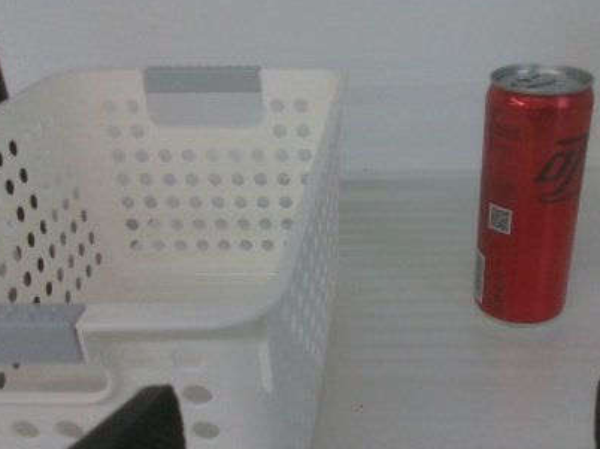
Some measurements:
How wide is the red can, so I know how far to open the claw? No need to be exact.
2 in
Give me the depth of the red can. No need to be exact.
13 in
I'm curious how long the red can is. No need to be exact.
6 in
